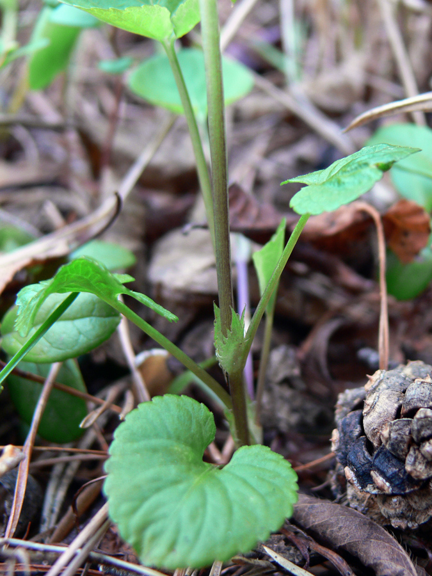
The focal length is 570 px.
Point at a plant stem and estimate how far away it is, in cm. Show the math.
Pixel: (192, 132)
Edges: (171, 40), (215, 251)
Span in pixels = √((215 − 171)² + (251 − 40)²) = 216 px
Physical span ≈ 3.9 cm
Depth = focal length × physical span / span in pixels = 570 × 3.9 / 216 = 10.3 cm
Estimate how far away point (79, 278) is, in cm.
8.6
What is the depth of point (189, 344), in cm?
13.6
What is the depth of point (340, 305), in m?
0.142
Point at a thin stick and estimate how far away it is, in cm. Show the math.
Pixel: (27, 452)
Edges: (7, 536), (53, 363)
Span in pixels = √((53 − 7)² + (536 − 363)²) = 179 px
Physical span ≈ 3.1 cm
Depth = focal length × physical span / span in pixels = 570 × 3.1 / 179 = 9.9 cm
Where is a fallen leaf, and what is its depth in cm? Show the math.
Pixel: (254, 216)
Edges: (229, 201), (288, 226)
Span in pixels = √((288 − 229)² + (226 − 201)²) = 64 px
Physical span ≈ 1.5 cm
Depth = focal length × physical span / span in pixels = 570 × 1.5 / 64 = 13.4 cm
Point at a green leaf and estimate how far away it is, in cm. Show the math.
Pixel: (192, 487)
Edges: (109, 450), (278, 525)
Span in pixels = √((278 − 109)² + (525 − 450)²) = 185 px
Physical span ≈ 2.6 cm
Depth = focal length × physical span / span in pixels = 570 × 2.6 / 185 = 8.0 cm
